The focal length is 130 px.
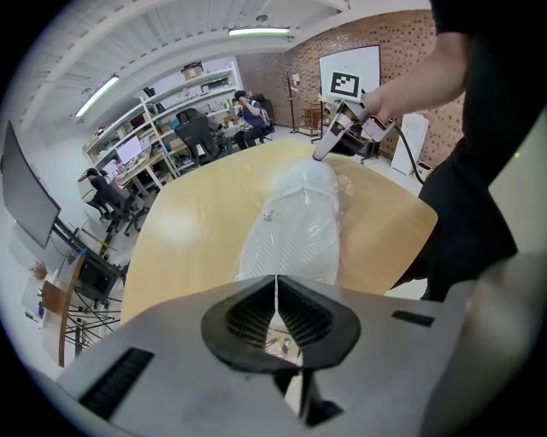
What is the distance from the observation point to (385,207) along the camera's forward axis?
187 mm

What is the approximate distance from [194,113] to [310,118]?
108.42 inches

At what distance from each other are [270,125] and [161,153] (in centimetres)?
230.9

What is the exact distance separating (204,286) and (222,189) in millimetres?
240

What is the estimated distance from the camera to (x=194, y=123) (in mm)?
1349

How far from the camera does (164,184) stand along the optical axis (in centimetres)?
196.5

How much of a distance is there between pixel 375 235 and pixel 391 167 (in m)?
2.33

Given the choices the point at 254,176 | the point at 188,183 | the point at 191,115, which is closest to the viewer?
the point at 254,176

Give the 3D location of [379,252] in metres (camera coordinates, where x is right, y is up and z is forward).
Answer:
(0.138, -0.051, 0.141)

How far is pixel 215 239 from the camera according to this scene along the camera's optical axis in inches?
8.11

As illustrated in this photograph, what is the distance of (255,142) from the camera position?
6.739ft

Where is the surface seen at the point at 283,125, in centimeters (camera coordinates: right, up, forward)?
(31.3, 336.9, 431.7)

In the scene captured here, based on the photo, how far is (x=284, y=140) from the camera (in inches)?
20.68

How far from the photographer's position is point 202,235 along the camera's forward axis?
216 millimetres

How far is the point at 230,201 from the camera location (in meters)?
0.27

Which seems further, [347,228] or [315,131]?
[315,131]

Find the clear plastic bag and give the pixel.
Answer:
[298, 222]

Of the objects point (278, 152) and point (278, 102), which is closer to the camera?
point (278, 152)
